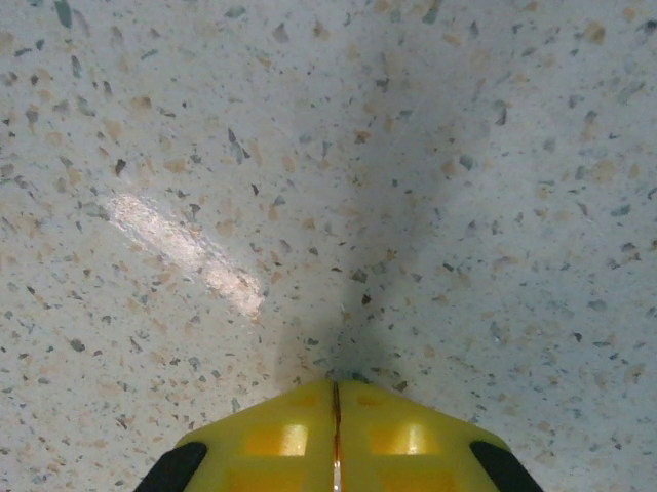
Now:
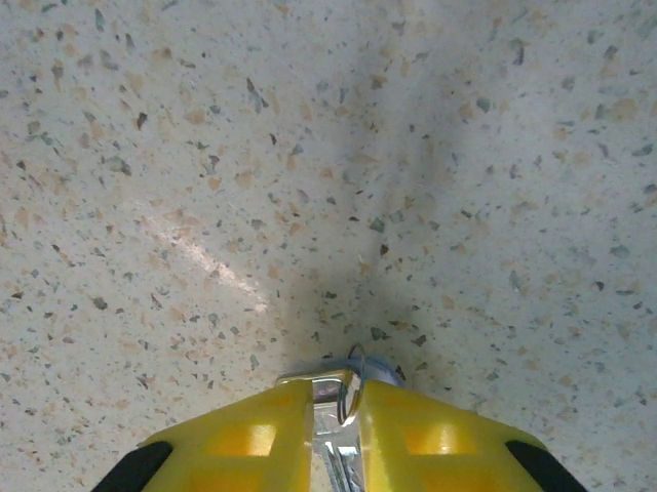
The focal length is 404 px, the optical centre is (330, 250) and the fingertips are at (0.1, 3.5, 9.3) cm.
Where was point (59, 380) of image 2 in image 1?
[34, 420]
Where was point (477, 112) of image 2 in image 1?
[460, 169]
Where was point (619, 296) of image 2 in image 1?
[596, 347]
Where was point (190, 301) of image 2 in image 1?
[170, 345]
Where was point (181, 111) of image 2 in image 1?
[160, 159]
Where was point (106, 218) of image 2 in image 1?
[83, 262]
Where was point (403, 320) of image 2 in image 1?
[385, 367]
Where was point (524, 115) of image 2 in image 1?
[506, 173]
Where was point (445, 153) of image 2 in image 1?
[427, 208]
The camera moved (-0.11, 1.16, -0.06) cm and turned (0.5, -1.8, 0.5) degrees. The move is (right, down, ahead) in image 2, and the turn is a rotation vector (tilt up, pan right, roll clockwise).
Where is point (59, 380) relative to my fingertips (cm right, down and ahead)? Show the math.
Match in image 1: (34, 420)
Lens distortion: small
With the camera's turn undone = (34, 420) rotated by (-0.5, 1.8, -0.5) degrees = (53, 423)
Parallax in y = 423 - 380 = 43 px
Pixels from centre = 423 - 250 = 173 px
Depth = (focal length * move down - pixels from centre * move ahead) / parallax = (404 * 1.16 - 173 * (-0.06)) / 43 = (468.64 - (-10.38)) / 43 = 479.02 / 43 = 11.1 cm
Right of the camera: about -7.6 cm
Down from the camera: about 3.7 cm
Offset = (right, down, depth) - fingertips = (-7.6, 3.7, 11.1) - (0.1, 3.5, 9.3) = (-7.7, 0.2, 1.8) cm
Is that point where the fingertips would close? no
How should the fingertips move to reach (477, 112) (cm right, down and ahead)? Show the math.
Match in image 1: (460, 169)
Lens distortion: small
With the camera's turn undone = (460, 169) rotated by (-0.5, 1.8, -0.5) degrees = (473, 171)
Parallax in y = 171 - 112 = 59 px
Pixels from centre = 171 - 250 = -79 px
Depth = (focal length * move down - pixels from centre * move ahead) / parallax = (404 * 1.16 - (-79) * (-0.06)) / 59 = (468.64 - 4.74) / 59 = 463.9 / 59 = 7.9 cm
Right of the camera = (x - centre x) * depth / focal length = (477 - 330) * 7.9 / 404 = 2.9 cm
Down from the camera = (y - centre y) * depth / focal length = (112 - 250) * 7.9 / 404 = -2.7 cm
Offset = (right, down, depth) - fingertips = (2.9, -2.7, 7.9) - (0.1, 3.5, 9.3) = (2.8, -6.2, -1.4) cm
Is that point where the fingertips would close? no
